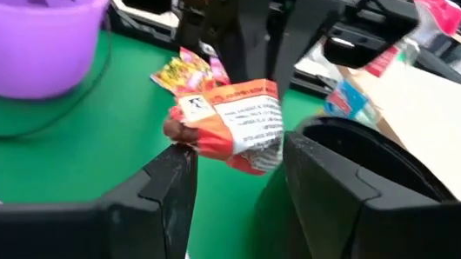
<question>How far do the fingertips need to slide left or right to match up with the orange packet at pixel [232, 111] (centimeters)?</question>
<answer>left by 0.2</answer>
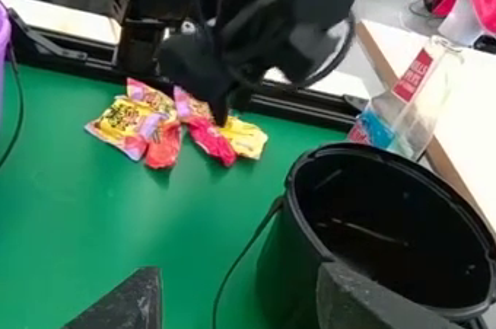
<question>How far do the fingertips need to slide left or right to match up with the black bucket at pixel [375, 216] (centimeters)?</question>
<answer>right by 16.8</answer>
